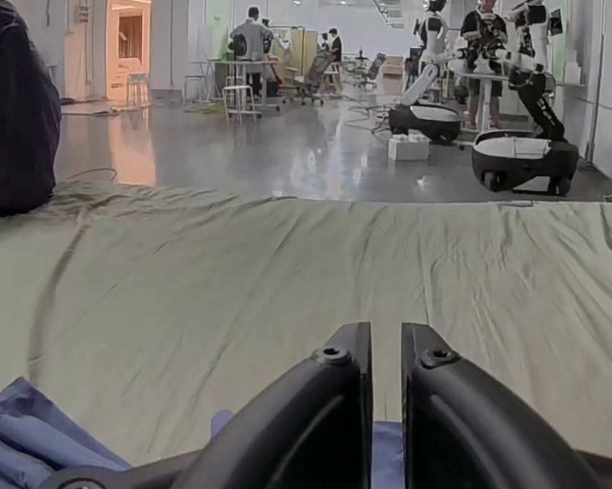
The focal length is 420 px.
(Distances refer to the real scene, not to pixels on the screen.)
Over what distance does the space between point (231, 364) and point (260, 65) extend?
5970mm

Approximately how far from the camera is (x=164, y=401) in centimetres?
42.7

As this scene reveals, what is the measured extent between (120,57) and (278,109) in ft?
11.752

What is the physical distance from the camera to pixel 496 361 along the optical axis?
1.512 feet

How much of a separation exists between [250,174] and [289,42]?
4098mm

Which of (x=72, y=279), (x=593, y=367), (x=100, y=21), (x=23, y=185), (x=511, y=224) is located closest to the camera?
(x=593, y=367)

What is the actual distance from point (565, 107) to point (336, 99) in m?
3.715

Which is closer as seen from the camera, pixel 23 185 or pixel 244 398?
pixel 244 398

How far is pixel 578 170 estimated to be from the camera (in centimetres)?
282.3

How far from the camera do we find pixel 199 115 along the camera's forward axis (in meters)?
5.641

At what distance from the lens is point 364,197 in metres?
2.601

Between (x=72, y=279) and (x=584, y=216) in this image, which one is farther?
(x=584, y=216)

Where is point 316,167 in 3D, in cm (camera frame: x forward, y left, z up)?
(333.2, -7.8, 61.5)

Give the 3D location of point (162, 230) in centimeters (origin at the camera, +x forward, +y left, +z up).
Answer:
(84.8, 29.8, 2.0)

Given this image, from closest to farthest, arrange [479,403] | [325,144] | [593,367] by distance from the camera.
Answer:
[479,403]
[593,367]
[325,144]

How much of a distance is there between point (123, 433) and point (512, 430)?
41.8cm

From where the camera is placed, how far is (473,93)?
3976 millimetres

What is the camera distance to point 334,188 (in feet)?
9.263

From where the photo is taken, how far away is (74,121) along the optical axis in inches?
213.31

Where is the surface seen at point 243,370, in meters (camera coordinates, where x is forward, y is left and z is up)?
(0.480, 0.075, -0.147)

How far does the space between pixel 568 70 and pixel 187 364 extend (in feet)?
12.136

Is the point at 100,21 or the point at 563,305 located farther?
the point at 100,21

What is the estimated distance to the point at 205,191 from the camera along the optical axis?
1075 millimetres
